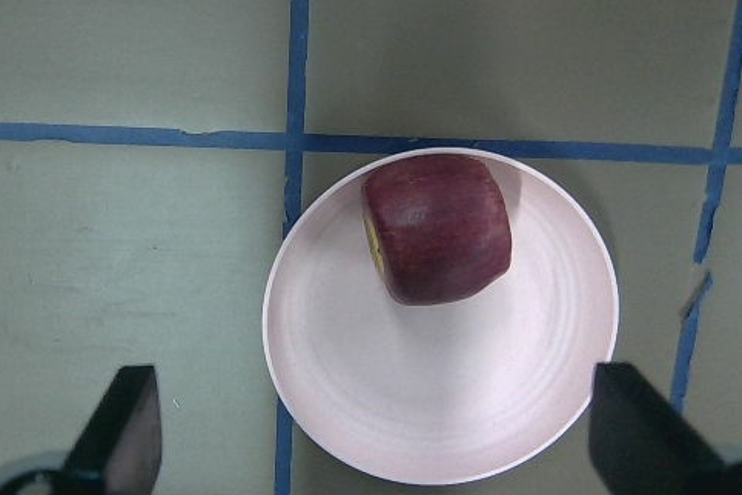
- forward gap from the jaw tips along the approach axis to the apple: 176 millimeters
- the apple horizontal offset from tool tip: Right: 38 millimeters
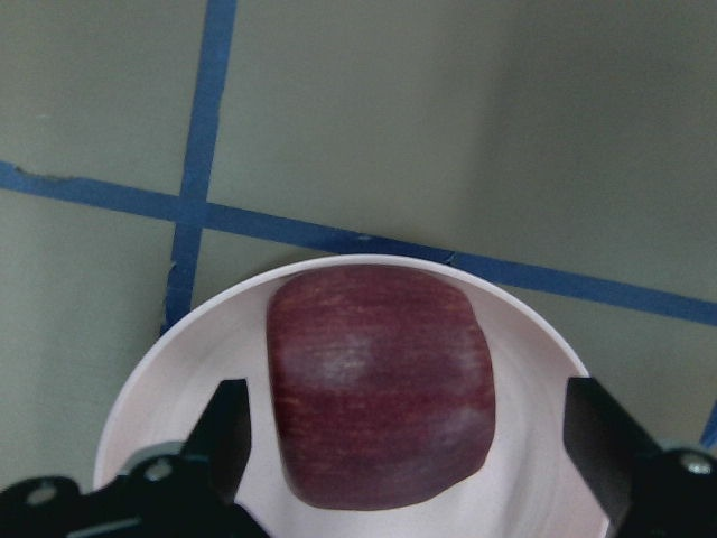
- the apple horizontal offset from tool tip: Left: 7 millimeters
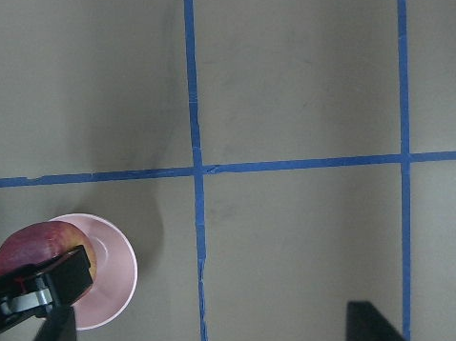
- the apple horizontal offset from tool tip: Left: 127 millimeters
